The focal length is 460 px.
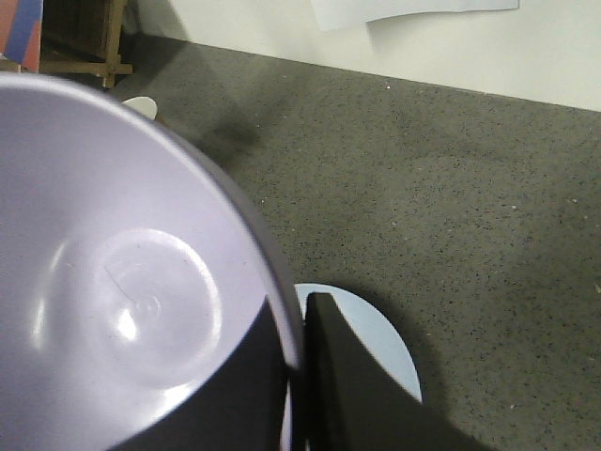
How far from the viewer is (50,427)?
0.485ft

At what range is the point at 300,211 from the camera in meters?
0.54

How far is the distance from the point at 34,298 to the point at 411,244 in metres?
0.36

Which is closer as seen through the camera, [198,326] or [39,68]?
[198,326]

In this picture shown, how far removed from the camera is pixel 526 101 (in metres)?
0.52

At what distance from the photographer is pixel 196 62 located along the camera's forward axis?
2.779 ft

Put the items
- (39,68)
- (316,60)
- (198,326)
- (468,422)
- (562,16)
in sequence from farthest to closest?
1. (39,68)
2. (316,60)
3. (562,16)
4. (468,422)
5. (198,326)

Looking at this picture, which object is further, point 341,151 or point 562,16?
point 341,151

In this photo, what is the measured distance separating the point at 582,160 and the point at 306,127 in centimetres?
32.5

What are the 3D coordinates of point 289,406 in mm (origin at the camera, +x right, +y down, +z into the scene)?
(-3, 37, 89)

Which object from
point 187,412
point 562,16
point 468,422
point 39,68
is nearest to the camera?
point 187,412

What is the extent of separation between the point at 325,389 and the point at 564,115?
51.4 centimetres

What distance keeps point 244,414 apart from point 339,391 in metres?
0.02

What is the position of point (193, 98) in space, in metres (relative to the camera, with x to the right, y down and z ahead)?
(-0.184, -0.194, 0.776)

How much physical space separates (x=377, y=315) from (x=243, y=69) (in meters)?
0.53

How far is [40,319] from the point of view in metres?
0.16

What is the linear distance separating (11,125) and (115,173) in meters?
0.03

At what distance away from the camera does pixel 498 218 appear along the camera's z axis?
448 millimetres

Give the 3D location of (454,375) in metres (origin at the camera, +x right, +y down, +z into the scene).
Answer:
(0.121, 0.129, 0.376)

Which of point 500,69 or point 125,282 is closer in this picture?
point 125,282

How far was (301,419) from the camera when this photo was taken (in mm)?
90

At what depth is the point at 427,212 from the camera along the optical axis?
478mm

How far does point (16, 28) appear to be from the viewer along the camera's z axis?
715mm
